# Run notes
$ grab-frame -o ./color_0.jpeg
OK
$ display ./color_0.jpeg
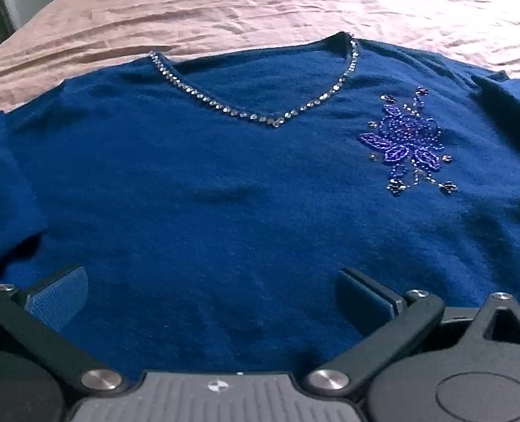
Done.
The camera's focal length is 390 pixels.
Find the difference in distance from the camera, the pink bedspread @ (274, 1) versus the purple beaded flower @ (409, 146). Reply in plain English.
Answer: The gap is 24.6 centimeters.
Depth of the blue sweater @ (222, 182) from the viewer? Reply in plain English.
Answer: It's about 23.7 centimeters away.
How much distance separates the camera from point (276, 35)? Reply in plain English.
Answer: Looks like 41.4 centimeters.
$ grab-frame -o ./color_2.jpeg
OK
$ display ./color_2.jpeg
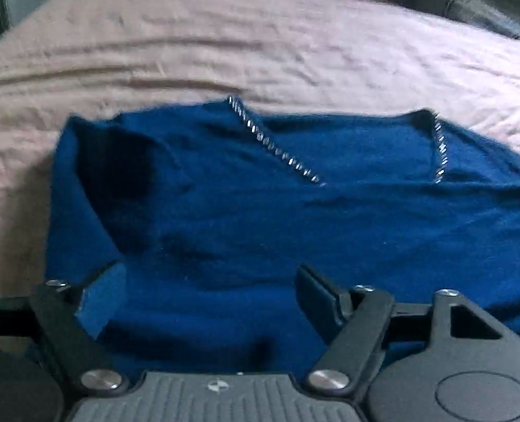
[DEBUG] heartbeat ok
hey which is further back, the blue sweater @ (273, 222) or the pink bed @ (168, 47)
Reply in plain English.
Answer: The pink bed is deeper.
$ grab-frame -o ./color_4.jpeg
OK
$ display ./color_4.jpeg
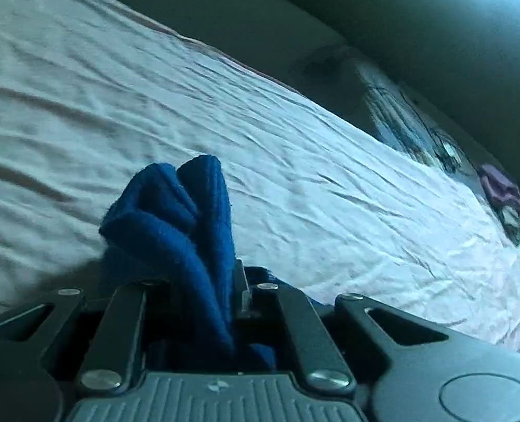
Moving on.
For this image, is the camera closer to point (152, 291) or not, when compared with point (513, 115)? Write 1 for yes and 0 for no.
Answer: 1
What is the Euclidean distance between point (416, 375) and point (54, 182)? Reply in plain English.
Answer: Around 29.1 centimeters.
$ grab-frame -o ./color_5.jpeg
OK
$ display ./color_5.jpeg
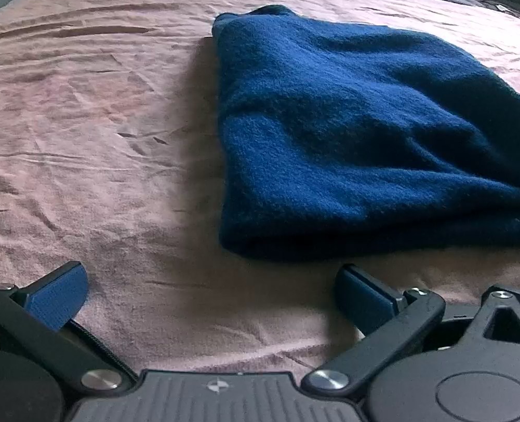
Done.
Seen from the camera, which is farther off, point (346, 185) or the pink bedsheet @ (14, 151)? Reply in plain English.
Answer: The more distant is the pink bedsheet @ (14, 151).
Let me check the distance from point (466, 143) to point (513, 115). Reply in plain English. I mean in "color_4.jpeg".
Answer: About 39.1 centimeters apart.
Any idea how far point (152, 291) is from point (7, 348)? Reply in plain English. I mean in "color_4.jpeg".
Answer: Best guess: 4.4 centimeters.
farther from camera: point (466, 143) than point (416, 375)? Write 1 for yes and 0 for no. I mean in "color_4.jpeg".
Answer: 1
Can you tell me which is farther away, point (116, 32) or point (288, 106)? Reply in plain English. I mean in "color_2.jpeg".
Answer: Farther: point (116, 32)
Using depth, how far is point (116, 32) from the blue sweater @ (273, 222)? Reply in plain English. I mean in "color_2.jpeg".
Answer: They're about 32.5 centimeters apart.
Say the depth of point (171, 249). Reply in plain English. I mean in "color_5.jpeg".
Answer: It's 15.9 centimeters away.
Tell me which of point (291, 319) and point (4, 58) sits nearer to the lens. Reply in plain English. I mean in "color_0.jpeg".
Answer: point (291, 319)
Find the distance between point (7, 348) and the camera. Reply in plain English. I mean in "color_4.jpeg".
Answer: The depth is 6.1 centimeters.
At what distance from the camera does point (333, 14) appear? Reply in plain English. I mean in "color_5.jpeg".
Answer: Its depth is about 45.9 centimeters.
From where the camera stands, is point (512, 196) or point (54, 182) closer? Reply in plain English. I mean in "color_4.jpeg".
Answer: Point (54, 182), it seems.
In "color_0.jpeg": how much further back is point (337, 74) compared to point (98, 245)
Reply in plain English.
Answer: Close to 12.5 centimeters.
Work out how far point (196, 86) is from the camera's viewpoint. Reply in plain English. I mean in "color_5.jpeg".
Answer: It's roughly 26.6 centimeters from the lens.
